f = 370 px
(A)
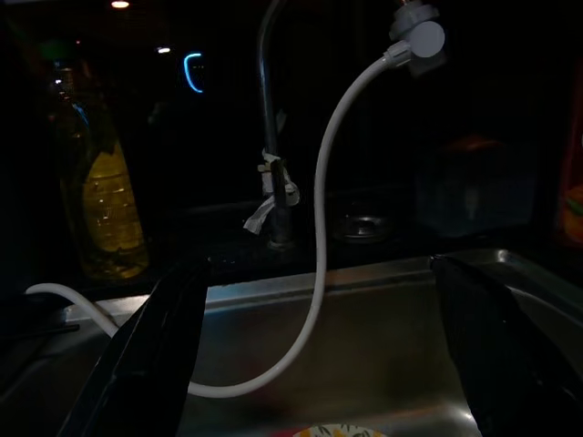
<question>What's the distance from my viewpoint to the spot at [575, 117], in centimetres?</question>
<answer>About 37.0 cm</answer>
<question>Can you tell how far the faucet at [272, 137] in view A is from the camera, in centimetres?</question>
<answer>About 40.9 cm</answer>
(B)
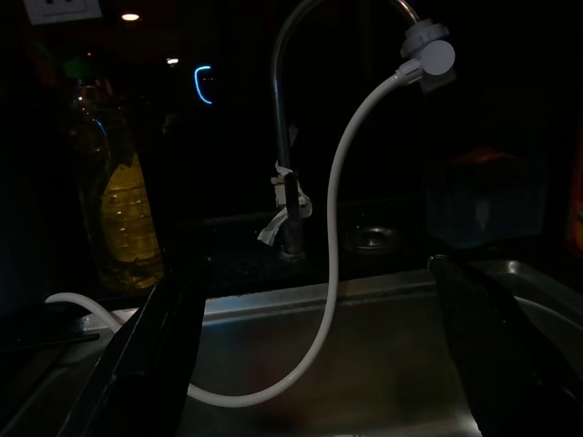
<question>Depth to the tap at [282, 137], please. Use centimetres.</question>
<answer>About 41.3 cm</answer>
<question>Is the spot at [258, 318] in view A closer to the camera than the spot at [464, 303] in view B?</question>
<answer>No</answer>
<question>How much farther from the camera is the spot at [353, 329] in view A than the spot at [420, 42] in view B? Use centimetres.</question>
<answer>9.3 cm</answer>
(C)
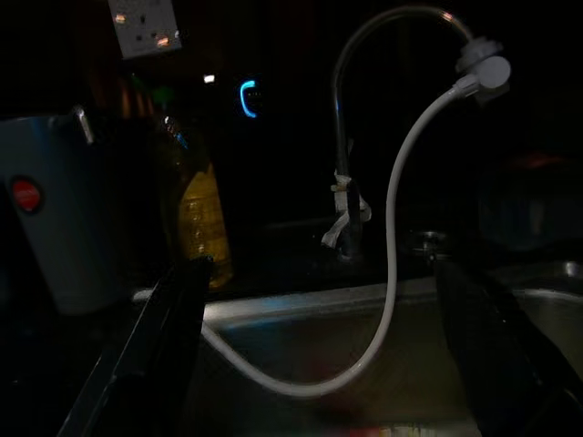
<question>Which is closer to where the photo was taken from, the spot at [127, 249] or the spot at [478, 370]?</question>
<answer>The spot at [478, 370]</answer>
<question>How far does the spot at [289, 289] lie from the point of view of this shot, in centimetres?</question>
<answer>About 45.4 cm</answer>
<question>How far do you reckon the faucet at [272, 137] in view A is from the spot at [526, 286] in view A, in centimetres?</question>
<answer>About 31.3 cm</answer>
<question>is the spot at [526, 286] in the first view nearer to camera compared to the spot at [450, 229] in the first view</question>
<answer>Yes</answer>
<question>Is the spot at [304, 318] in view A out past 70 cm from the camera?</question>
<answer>No</answer>
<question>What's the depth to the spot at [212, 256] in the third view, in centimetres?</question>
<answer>About 47.8 cm</answer>
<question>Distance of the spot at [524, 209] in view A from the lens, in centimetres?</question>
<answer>About 44.5 cm</answer>
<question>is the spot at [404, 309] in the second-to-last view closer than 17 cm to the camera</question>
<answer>No</answer>
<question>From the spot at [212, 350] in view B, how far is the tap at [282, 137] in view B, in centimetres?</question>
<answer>About 24.8 cm</answer>
